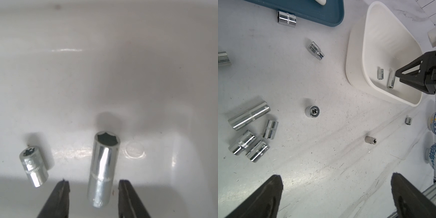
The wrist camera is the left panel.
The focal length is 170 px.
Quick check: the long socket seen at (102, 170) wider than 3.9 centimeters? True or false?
false
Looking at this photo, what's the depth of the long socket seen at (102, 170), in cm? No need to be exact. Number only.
11
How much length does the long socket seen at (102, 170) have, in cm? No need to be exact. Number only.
5
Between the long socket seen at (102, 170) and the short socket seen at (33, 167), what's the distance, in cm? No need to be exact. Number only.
5
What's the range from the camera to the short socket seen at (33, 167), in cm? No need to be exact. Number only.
13
